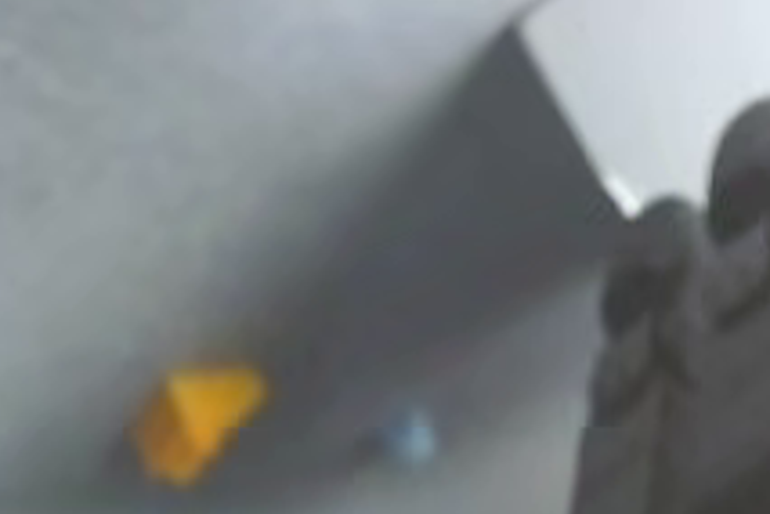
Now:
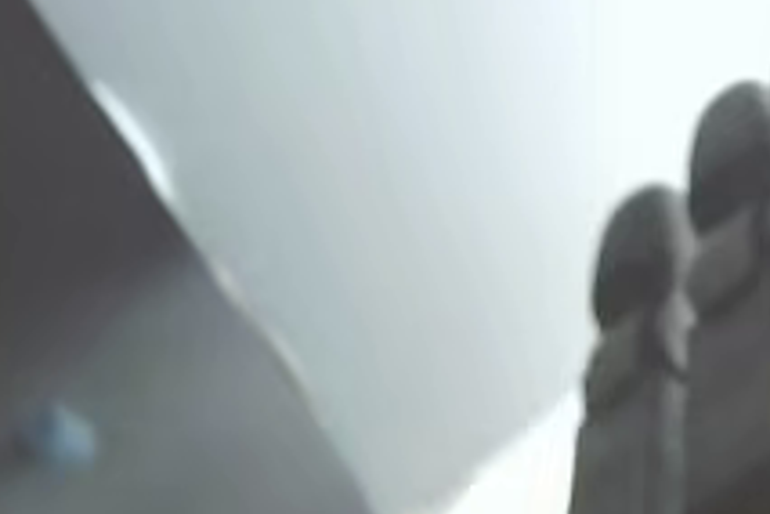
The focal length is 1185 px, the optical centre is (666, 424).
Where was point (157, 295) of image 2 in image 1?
[537, 324]
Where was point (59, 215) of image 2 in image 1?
[479, 255]
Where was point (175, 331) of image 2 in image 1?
[529, 354]
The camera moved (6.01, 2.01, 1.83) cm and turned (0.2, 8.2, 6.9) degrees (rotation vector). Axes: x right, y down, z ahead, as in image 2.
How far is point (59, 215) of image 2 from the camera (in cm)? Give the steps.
In image 1: (479, 255)
Lens distortion: small
With the camera's turn undone = (479, 255) rotated by (-0.2, -8.2, -6.9) degrees = (281, 288)
Parallax in x = 281 − 59 = 222 px
Pixels from centre = 281 − 666 = -385 px
Depth = (focal length × move right − pixels from centre × move ahead) ÷ parallax = (1185 × 6.01 − (-385) × 1.83) ÷ 222 = (7121.85 − (-704.55)) ÷ 222 = 7826.4 ÷ 222 = 35.3 cm
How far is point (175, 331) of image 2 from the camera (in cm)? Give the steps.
In image 1: (529, 354)
Lens distortion: small
With the camera's turn undone = (529, 354) rotated by (-0.2, -8.2, -6.9) degrees = (346, 384)
Parallax in x = 346 − 175 = 171 px
Pixels from centre = 346 − 666 = -320 px
Depth = (focal length × move right − pixels from centre × move ahead) ÷ parallax = (1185 × 6.01 − (-320) × 1.83) ÷ 171 = (7121.85 − (-585.6)) ÷ 171 = 7707.45 ÷ 171 = 45.1 cm
